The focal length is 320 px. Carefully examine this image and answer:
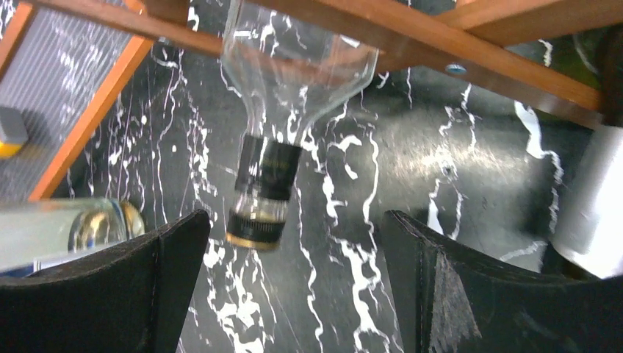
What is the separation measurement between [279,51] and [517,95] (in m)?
0.100

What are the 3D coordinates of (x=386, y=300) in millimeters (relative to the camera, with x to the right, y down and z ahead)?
(50, 80, 212)

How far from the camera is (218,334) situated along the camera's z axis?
267mm

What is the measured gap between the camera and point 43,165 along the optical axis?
344 mm

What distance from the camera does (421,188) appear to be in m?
0.203

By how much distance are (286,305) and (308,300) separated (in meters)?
0.020

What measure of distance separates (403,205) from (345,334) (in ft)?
0.327

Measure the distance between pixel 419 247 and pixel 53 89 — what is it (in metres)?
0.416

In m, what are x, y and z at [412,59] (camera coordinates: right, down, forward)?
(0.038, -0.045, 0.119)

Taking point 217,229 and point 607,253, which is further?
point 217,229

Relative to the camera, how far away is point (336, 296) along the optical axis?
22.5cm

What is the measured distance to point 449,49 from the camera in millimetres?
104

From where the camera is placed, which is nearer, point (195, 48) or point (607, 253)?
point (607, 253)

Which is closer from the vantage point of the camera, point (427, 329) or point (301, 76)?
point (427, 329)

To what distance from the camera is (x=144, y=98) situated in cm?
30.2

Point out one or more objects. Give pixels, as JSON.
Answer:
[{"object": "clear wine bottle", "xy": [268, 176]}]

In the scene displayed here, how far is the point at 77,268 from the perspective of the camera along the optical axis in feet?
0.255

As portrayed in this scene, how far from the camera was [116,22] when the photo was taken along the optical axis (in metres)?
0.159
